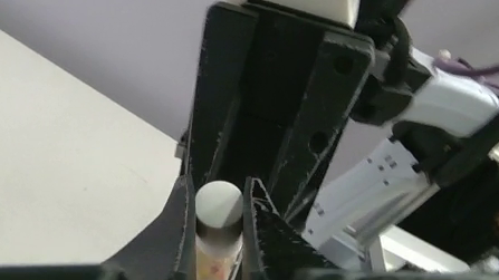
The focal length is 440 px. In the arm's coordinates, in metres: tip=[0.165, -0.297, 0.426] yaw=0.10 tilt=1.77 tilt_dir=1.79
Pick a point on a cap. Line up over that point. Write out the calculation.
Cap: pixel (219, 203)
Where the gripper would land: below the picture
Offset right in the picture ~ -0.006 m
Offset up in the picture ~ -0.019 m (as if seen from straight overhead; perspective puts the point's pixel above the landing spot)
Picture right, in the arm's axes = (cos(yaw), sin(yaw)) = (cos(0.10), sin(0.10)) = (0.995, 0.100)
Picture up, in the arm's axes = (-sin(yaw), cos(yaw)) = (-0.100, 0.995)
Move = offset right * picture right + offset up * picture up = -0.006 * (0.995, 0.100) + (-0.019) * (-0.100, 0.995) = (-0.004, -0.020) m
Goal = tip + move = (0.165, -0.297) + (-0.004, -0.020) = (0.161, -0.317) m
Length of the move = sqrt((-0.004)**2 + (-0.020)**2) = 0.02040 m
Lined up to begin with (within 0.02 m)? 0.02040 >= 0.02, so no
